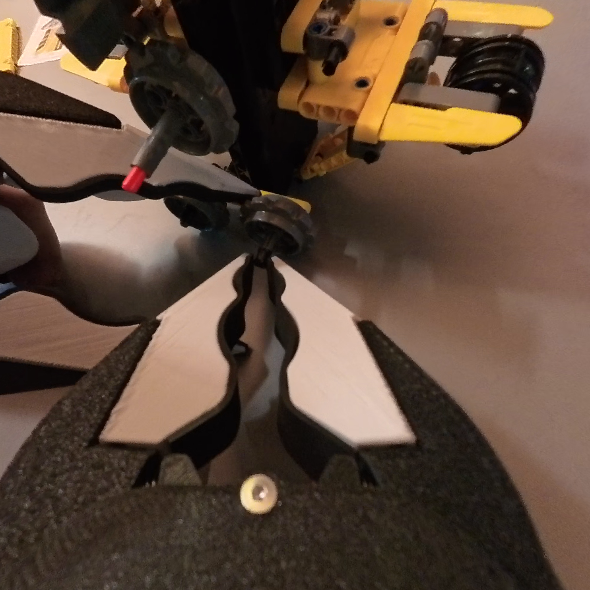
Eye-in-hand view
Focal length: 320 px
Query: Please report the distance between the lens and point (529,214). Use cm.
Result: 17.1 cm
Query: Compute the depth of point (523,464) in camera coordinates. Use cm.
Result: 13.3 cm
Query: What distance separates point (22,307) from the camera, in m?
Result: 0.101 m
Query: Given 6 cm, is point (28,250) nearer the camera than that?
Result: no
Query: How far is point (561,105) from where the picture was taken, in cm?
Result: 19.3 cm
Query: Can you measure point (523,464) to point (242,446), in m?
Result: 0.110 m
